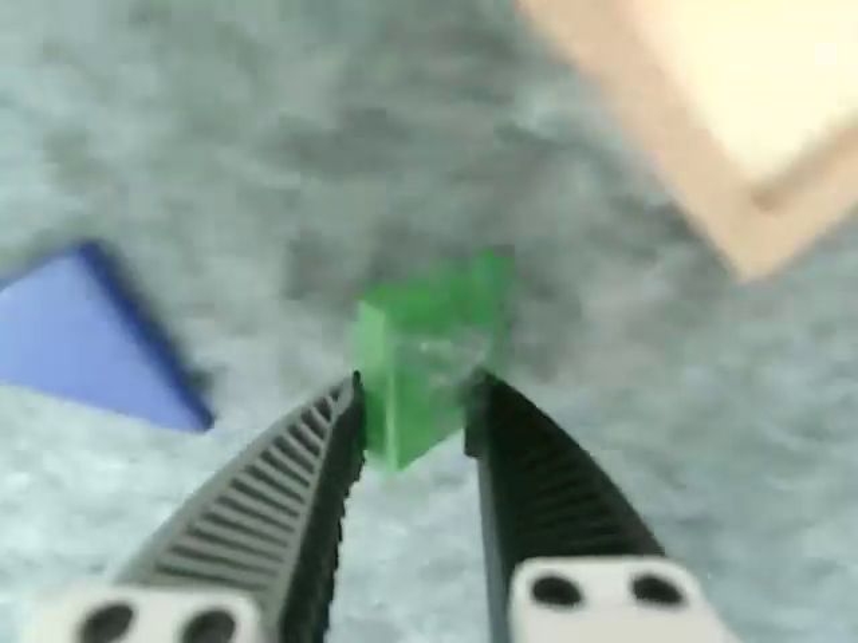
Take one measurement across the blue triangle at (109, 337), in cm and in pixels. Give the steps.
Actual span ≈ 2.8 cm
Endpoints: (91, 405), (127, 276)
Span in pixels = √((127 − 91)² + (405 − 276)²) = 134 px
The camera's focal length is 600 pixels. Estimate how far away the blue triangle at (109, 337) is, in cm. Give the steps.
Distance = focal length × actual span / span in pixels = 600 × 2.8 / 134 = 12.5 cm
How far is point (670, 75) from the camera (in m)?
0.11
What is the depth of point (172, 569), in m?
0.08
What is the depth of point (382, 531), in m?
0.16
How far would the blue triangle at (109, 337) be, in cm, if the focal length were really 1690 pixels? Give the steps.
Distance = focal length × actual span / span in pixels = 1690 × 2.8 / 134 = 35.3 cm
